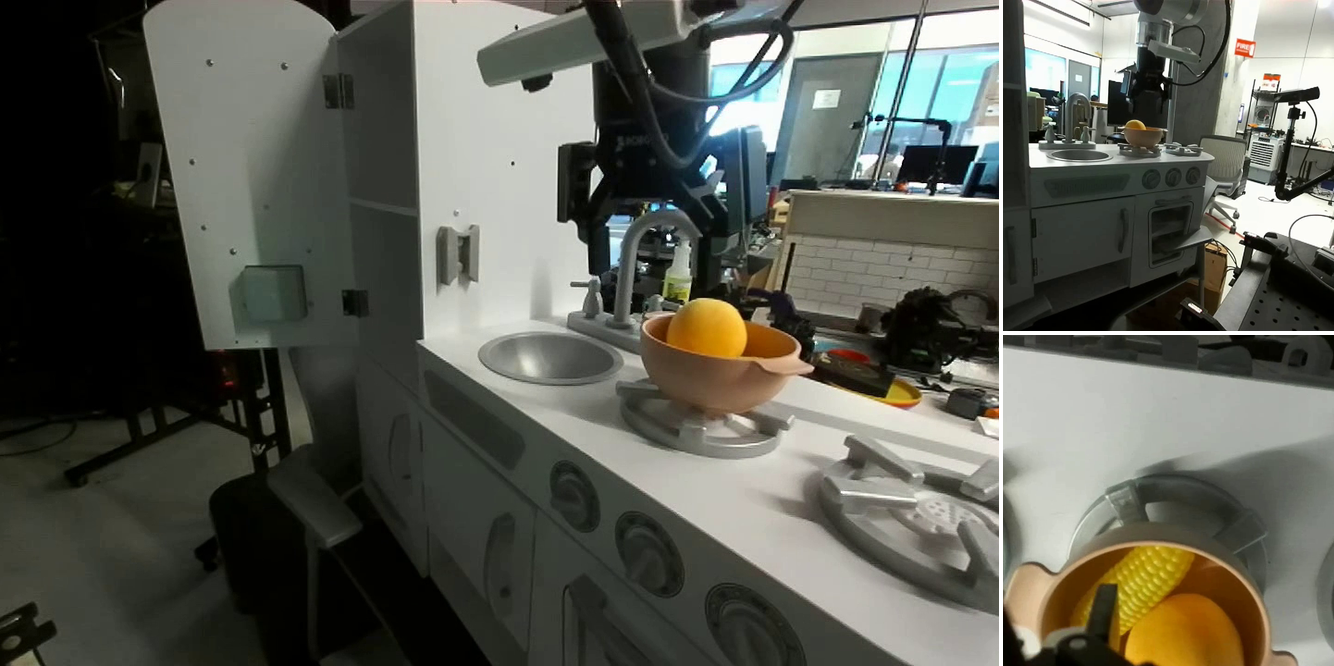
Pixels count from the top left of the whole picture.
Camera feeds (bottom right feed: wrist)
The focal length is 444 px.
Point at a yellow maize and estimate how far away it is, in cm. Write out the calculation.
Position in the image: (1156, 577)
Edges: (1112, 567), (1150, 609)
Apparent span = sqrt((1150 - 1112)^2 + (609 - 567)^2) = 57 px
Actual span: about 3.0 cm
Distance = focal length * actual span / apparent span = 444 * 3.0 / 57 = 23.4 cm
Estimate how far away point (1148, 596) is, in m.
0.233
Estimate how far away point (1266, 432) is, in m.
0.251
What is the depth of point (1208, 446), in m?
0.256
